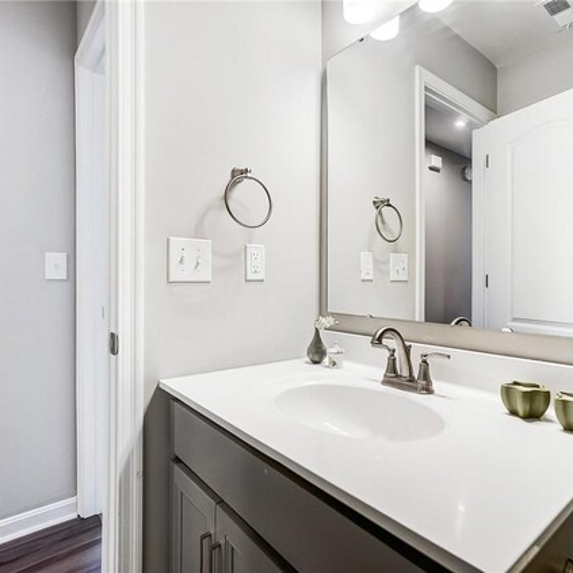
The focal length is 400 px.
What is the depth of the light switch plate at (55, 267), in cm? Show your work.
Opposite edges: (55, 251), (55, 280)
True size ≈ 12.2 cm
Apparent size = 280 - 251 = 29 px
Depth = focal length × true size / apparent size = 400 × 12.2 / 29 = 168.3 cm
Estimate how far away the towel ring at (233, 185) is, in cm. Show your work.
Opposite edges: (248, 168), (248, 229)
True size ≈ 18.2 cm
Apparent size = 229 - 168 = 61 px
Depth = focal length × true size / apparent size = 400 × 18.2 / 61 = 119.3 cm
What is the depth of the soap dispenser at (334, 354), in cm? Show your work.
Opposite edges: (336, 341), (334, 368)
True size ≈ 8.6 cm
Apparent size = √((336 - 334)² + (368 - 341)²) = 27 px
Depth = focal length × true size / apparent size = 400 × 8.6 / 27 = 127.4 cm
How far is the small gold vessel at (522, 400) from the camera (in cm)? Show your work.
Opposite edges: (500, 397), (551, 397)
True size ≈ 10.1 cm
Apparent size = 551 - 500 = 51 px
Depth = focal length × true size / apparent size = 400 × 10.1 / 51 = 79.2 cm
